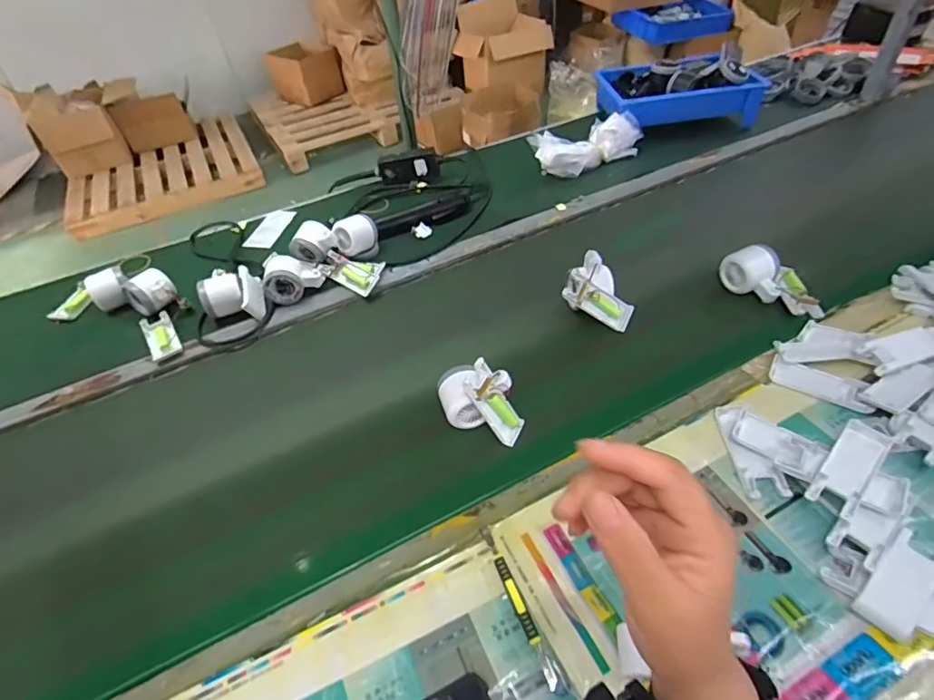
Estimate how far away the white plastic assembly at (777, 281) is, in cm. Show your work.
Opposite edges: (718, 274), (824, 312)
Actual size parallel to the image plane ≈ 15.3 cm
Size in pixels = √((824 − 718)² + (312 − 274)²) = 113 px
Focal length ≈ 520 px
Depth = focal length × actual size / size in pixels = 520 × 15.3 / 113 = 70.4 cm
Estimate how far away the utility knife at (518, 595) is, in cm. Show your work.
Opposite edges: (497, 557), (536, 644)
Actual size parallel to the image plane ≈ 8.5 cm
Size in pixels = √((536 − 497)² + (644 − 557)²) = 95 px
Depth = focal length × actual size / size in pixels = 520 × 8.5 / 95 = 46.5 cm
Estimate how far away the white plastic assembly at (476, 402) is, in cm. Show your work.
Opposite edges: (447, 371), (513, 447)
Actual size parallel to the image plane ≈ 11.5 cm
Size in pixels = √((513 − 447)² + (447 − 371)²) = 101 px
Depth = focal length × actual size / size in pixels = 520 × 11.5 / 101 = 59.2 cm
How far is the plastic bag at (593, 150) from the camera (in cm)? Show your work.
Opposite edges: (537, 160), (642, 132)
Actual size parallel to the image plane ≈ 21.7 cm
Size in pixels = √((642 − 537)² + (160 − 132)²) = 109 px
Depth = focal length × actual size / size in pixels = 520 × 21.7 / 109 = 103.5 cm
